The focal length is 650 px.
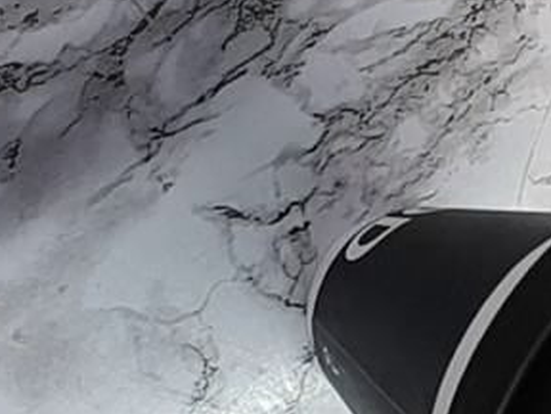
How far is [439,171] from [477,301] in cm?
10.5

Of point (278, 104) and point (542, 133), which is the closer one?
point (278, 104)

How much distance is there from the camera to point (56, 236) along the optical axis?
0.566 feet

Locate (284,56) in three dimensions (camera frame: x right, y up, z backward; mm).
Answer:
(2, 43, -184)

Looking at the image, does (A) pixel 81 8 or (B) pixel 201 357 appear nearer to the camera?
(A) pixel 81 8

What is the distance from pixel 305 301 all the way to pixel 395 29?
0.09 m

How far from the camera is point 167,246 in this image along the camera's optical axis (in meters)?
0.18

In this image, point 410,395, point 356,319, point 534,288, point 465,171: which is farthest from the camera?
point 465,171

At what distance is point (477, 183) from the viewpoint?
20.7 centimetres

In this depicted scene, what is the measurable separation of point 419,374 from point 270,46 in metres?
0.11

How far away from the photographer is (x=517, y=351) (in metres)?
0.09

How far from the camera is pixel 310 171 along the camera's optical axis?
0.627 ft

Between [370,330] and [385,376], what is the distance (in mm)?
17

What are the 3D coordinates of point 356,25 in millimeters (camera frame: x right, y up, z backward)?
(24, 55, -189)

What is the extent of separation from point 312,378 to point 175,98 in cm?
9.4

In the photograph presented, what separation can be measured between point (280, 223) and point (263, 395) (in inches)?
2.12

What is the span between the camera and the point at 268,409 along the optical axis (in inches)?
7.71

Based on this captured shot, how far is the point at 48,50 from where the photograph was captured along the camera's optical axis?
0.17 metres

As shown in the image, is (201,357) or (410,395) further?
(201,357)

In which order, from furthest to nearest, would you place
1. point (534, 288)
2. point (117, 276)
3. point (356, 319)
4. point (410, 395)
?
point (117, 276) → point (356, 319) → point (410, 395) → point (534, 288)

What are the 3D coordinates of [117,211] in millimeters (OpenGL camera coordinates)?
(-44, -2, -177)

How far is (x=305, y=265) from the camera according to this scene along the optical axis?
0.636ft

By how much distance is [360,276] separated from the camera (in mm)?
161
